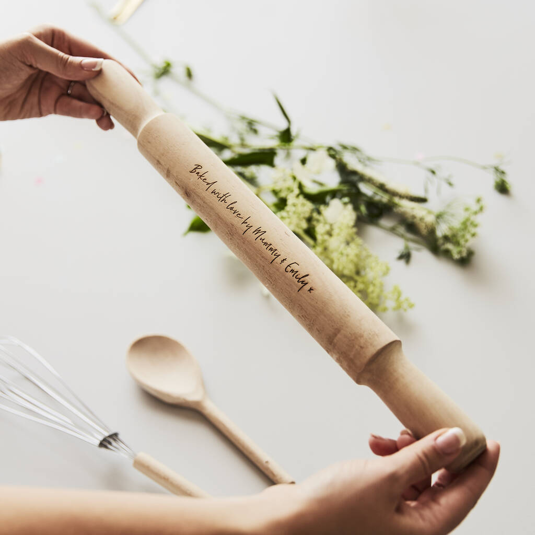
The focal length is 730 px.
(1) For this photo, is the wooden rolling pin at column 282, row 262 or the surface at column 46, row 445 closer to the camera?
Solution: the wooden rolling pin at column 282, row 262
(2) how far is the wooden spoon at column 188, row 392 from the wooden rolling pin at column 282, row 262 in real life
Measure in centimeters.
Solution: ~21.3 cm
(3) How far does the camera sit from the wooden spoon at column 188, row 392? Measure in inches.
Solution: ~26.6 in
